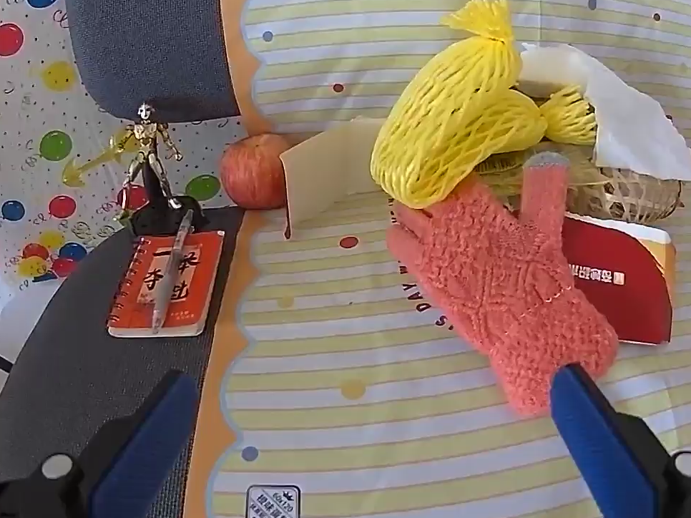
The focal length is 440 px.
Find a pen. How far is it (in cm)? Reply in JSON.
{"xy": [161, 301], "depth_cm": 28.9}
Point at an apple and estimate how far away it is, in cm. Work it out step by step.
Pixel: (252, 175)
Edge pixels: (250, 209), (256, 135)
Span in pixels = √((256 - 250)² + (209 - 135)²) = 74 px
True span ≈ 6.9 cm
Distance from the camera = focal length · true span / span in pixels = 440 · 6.9 / 74 = 41.0 cm
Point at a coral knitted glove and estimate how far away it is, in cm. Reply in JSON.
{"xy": [495, 269], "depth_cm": 24.9}
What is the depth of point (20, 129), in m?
0.422
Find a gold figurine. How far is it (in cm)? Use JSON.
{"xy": [145, 133], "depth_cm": 35.4}
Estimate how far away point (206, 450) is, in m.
0.223
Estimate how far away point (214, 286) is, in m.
0.328
